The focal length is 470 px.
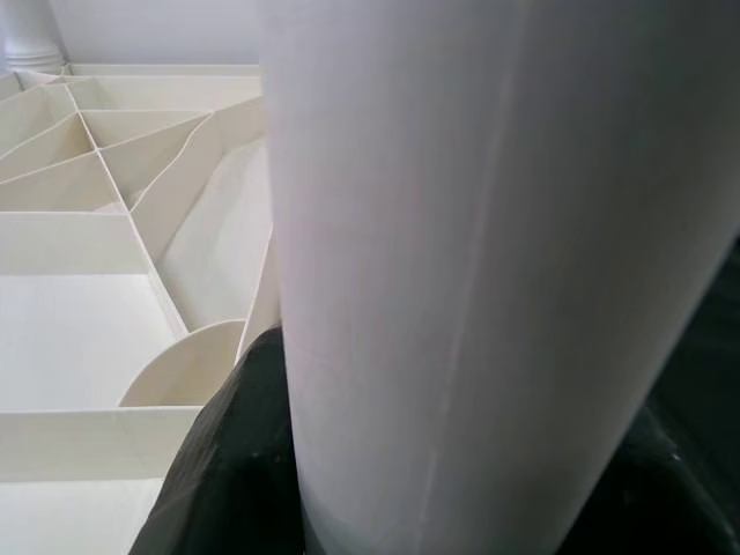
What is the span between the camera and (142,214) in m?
0.238

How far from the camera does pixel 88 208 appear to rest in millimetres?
263

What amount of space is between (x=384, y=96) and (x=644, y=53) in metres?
0.021

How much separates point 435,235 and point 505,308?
0.010 m

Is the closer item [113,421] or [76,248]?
[113,421]

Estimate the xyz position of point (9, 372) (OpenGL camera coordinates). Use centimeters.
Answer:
(-13.4, -3.8, -17.3)

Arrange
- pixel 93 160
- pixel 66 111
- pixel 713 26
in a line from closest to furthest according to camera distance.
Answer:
pixel 713 26, pixel 93 160, pixel 66 111

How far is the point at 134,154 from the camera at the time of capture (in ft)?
0.995

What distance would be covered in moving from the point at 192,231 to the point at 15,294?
0.274 ft

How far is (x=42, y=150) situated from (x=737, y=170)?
1.266ft

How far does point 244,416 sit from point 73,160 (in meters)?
0.288

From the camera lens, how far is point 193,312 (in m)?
0.193

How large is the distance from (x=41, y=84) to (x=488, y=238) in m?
0.535

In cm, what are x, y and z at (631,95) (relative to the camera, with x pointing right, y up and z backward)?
(2.1, 1.4, -3.8)

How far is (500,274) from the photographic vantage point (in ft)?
0.148

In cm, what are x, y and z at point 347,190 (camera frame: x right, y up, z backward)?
(-0.2, 0.8, -4.7)

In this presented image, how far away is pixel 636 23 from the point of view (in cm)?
3.5

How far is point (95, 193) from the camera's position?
0.892ft

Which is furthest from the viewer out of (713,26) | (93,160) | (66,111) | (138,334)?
(66,111)

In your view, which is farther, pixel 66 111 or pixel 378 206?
pixel 66 111

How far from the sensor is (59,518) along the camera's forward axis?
0.124m

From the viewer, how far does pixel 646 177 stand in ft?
0.134
